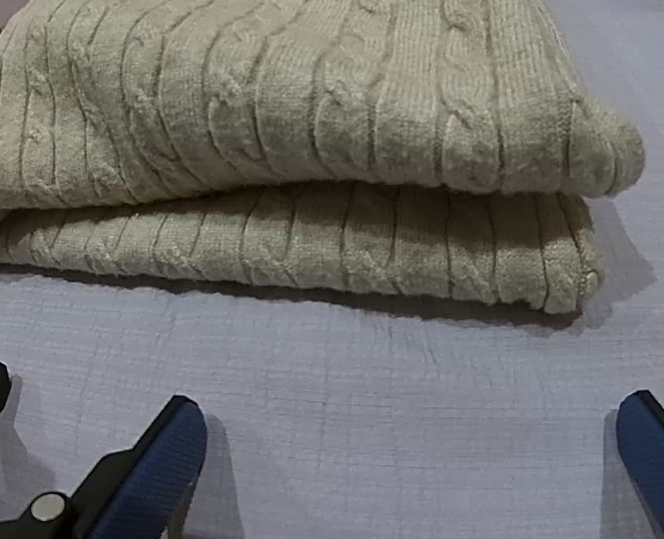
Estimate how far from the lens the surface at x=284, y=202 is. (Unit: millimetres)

~148 millimetres

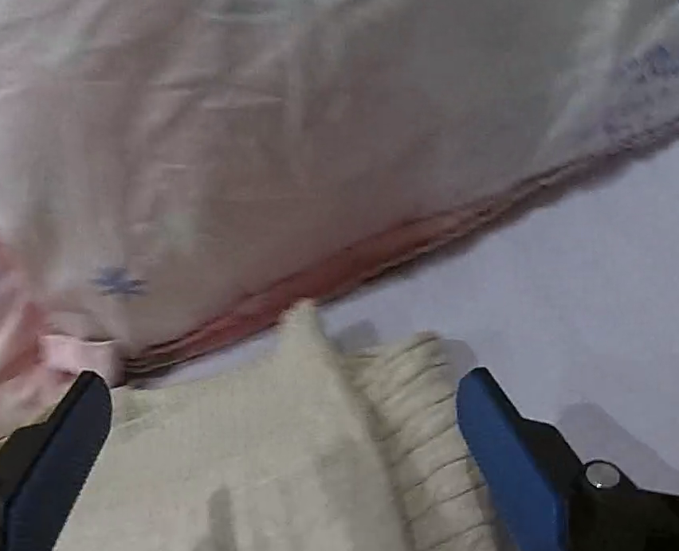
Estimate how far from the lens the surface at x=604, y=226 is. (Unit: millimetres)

~191 millimetres

